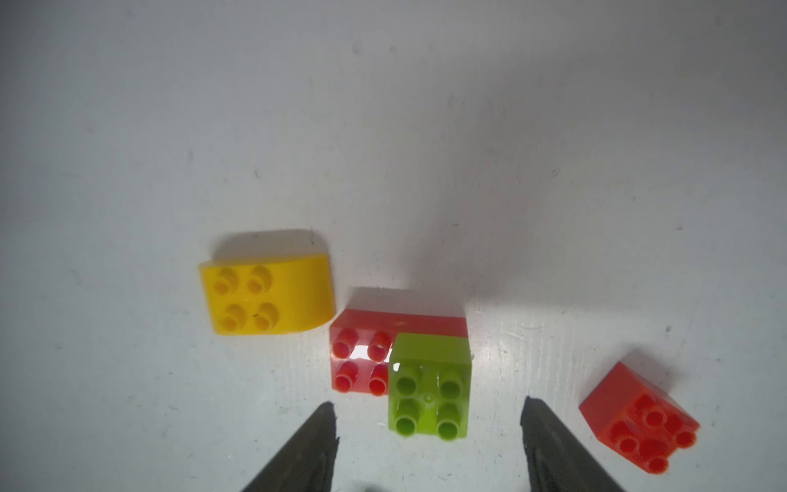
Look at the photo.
**If the photo were rotated 180 degrees, which side of the small red brick at pixel 638,426 would the rounded yellow brick at pixel 266,294 be on, left or right?**
right

**If the two objects switched spots, which would shift left in the camera's view, the long red brick at pixel 362,357 or the small red brick at pixel 638,426?**
the small red brick

**If the arm is centered on the lime green brick at pixel 429,386 and needs to be centered on the rounded yellow brick at pixel 266,294, does it move right or left in the camera view?**
left

